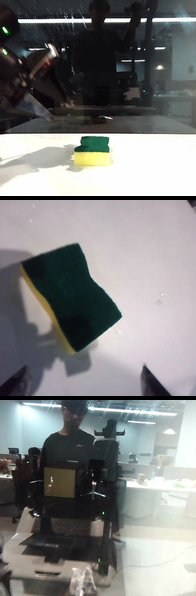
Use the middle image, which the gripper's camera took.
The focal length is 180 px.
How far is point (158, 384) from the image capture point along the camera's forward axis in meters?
0.082

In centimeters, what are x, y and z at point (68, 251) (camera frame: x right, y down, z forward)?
(-3.3, -5.3, 21.0)

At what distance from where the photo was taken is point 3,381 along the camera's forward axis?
6.69 inches

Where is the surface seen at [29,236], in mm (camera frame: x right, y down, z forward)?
(-80, -72, 222)

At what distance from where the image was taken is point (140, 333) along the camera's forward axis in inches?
10.08

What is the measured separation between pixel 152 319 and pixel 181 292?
0.091 m

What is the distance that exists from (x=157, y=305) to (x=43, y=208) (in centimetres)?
21.0

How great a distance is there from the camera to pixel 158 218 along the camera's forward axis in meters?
0.347

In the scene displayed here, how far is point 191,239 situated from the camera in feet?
1.237

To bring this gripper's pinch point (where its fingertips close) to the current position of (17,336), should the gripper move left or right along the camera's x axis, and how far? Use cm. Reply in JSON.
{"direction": "left", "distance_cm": 7.3}

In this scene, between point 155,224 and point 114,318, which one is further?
point 155,224

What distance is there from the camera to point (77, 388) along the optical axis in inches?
7.79

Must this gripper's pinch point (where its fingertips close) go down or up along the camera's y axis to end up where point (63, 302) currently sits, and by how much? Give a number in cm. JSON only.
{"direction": "up", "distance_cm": 3.3}

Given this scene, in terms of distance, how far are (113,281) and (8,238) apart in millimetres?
137

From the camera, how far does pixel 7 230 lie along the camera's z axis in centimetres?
21.2

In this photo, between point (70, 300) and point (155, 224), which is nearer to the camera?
point (70, 300)

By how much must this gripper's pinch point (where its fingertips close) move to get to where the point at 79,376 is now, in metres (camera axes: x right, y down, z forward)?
(-0.014, 0.047, 0.107)

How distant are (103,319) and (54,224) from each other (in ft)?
0.460

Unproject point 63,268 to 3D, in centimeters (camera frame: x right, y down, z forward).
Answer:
(-3.7, -3.2, 20.1)

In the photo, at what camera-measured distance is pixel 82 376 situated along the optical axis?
20.4 centimetres

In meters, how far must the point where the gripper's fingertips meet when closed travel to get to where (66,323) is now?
0.093

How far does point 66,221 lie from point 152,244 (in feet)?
0.505

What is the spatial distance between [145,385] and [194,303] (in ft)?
0.926

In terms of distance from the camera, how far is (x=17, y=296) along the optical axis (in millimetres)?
196

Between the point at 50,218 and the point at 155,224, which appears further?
the point at 155,224
